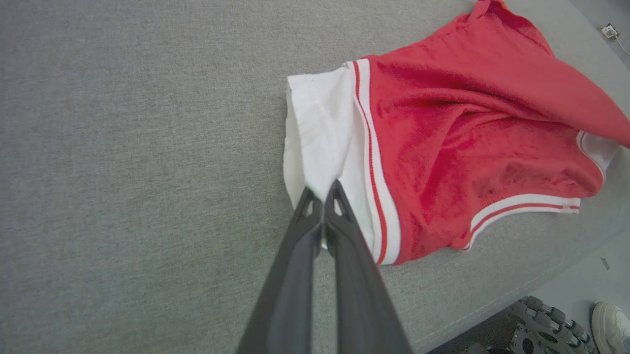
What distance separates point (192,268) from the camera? approx. 13.7 centimetres
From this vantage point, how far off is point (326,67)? approx. 19.8 centimetres
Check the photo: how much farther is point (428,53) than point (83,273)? approx. 10.5 centimetres
